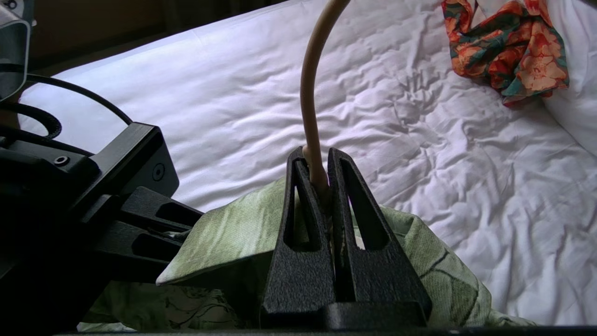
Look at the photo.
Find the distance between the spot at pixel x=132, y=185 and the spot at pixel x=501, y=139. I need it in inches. 30in.
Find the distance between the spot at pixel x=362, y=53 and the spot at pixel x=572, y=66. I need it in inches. 18in.
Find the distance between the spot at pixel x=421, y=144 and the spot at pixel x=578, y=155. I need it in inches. 15in.
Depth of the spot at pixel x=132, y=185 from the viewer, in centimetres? 15cm.
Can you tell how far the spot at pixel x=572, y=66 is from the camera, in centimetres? 66cm.
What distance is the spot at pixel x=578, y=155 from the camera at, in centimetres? 67cm.
